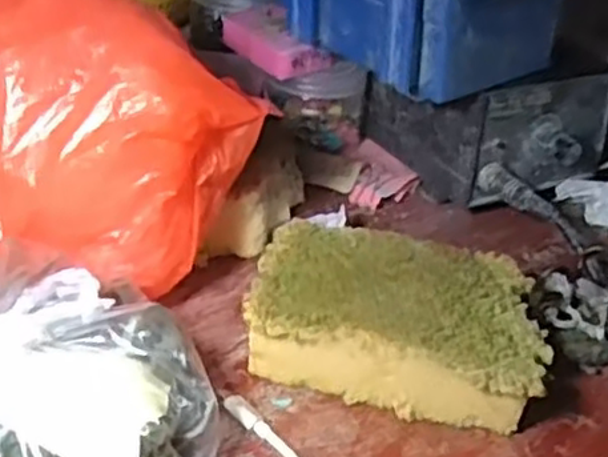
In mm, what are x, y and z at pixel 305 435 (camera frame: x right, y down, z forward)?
(1, 92, 381)

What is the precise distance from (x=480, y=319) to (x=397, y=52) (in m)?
0.156

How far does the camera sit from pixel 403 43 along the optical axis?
1.488 feet

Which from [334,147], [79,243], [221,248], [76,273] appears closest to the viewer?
[76,273]

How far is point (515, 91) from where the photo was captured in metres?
0.506

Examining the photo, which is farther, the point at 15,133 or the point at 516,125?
the point at 516,125

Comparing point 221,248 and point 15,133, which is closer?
point 15,133

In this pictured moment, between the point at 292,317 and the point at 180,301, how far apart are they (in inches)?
3.53

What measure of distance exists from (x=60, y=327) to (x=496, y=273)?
0.215 m

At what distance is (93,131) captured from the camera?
38.2 cm

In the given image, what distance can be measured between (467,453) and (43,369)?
0.603 feet

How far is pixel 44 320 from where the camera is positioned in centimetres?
34.2

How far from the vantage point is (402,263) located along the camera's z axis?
1.369ft

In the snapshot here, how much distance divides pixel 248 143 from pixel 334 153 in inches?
7.02

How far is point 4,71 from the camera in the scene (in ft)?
1.268

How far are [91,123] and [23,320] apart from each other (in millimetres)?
95

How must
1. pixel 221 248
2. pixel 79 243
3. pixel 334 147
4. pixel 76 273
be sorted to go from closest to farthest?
pixel 76 273 < pixel 79 243 < pixel 221 248 < pixel 334 147

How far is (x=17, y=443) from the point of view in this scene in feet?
1.039

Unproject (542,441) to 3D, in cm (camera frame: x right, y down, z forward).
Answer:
(11.0, 9.8, 38.6)

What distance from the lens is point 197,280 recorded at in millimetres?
470

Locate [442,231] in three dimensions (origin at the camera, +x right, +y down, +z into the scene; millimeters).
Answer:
(88, 2, 536)

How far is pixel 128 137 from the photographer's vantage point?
37.5 cm
